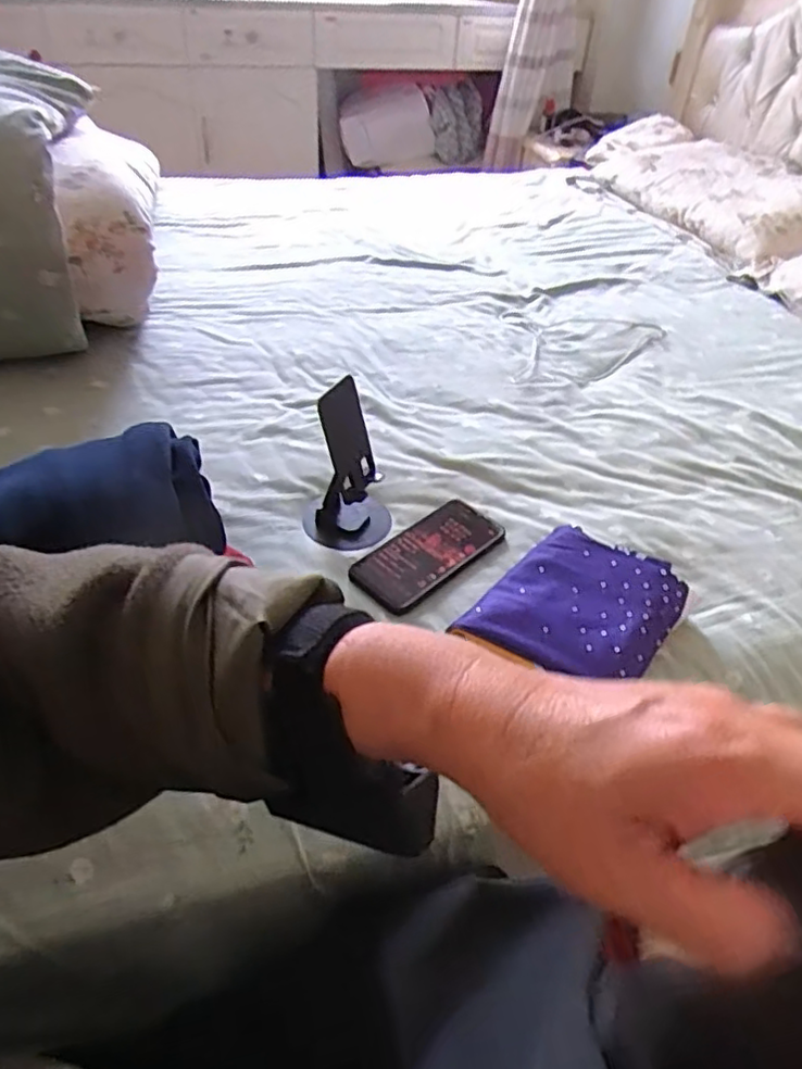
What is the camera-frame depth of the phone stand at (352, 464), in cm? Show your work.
Edge pixels: (324, 393), (364, 551)
Real size parallel to the image plane ≈ 16.1 cm
Size in the image = sqrt((364 - 324)^2 + (551 - 393)^2) = 163 px
Focal length ≈ 700 px
Depth = focal length * real size / size in the image = 700 * 16.1 / 163 = 69.1 cm
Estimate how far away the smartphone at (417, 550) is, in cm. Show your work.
Edge pixels: (371, 598), (482, 513)
Real size parallel to the image plane ≈ 14.2 cm
Size in the image = sqrt((482 - 371)^2 + (598 - 513)^2) = 140 px
Depth = focal length * real size / size in the image = 700 * 14.2 / 140 = 71.0 cm
